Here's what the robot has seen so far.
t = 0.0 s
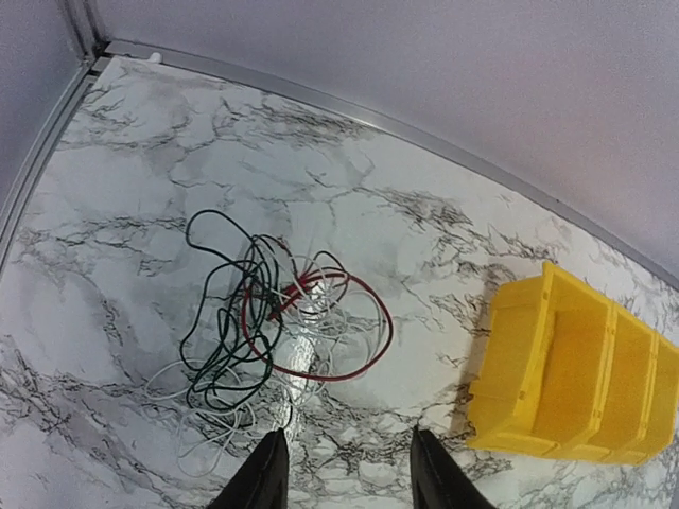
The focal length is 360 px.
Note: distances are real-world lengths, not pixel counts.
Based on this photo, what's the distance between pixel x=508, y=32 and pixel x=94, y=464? About 0.503 m, straight-line.
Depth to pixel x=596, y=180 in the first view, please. Somewhere near 0.374 m.
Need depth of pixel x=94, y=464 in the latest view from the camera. Looks like 0.216 m.
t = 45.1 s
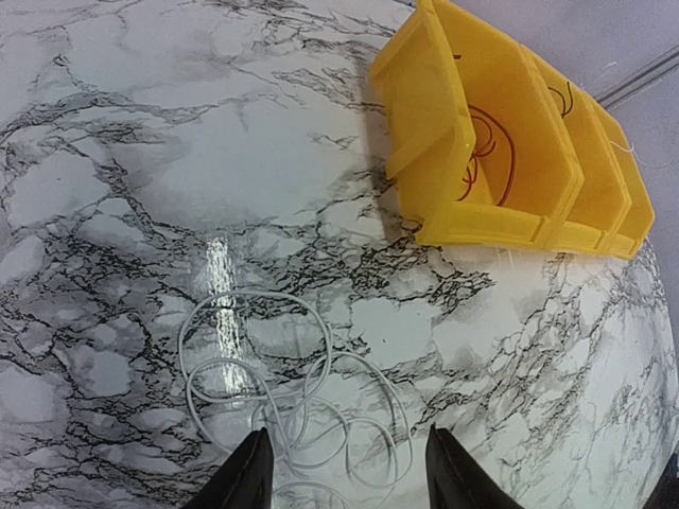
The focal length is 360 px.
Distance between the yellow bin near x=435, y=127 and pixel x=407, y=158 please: Estimated: 0.028 m.
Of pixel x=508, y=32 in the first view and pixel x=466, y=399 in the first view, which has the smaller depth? Pixel x=508, y=32 in the first view is closer.
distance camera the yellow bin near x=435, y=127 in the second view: Close to 0.186 m.
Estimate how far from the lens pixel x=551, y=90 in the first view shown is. Somewhere near 0.278 m.
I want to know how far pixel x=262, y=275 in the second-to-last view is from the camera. That's 0.295 m.
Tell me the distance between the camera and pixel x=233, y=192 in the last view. 0.185 m, roughly.
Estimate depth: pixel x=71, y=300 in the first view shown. It's 0.241 m away.
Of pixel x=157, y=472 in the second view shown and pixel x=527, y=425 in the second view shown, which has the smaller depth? It's pixel x=157, y=472 in the second view shown.
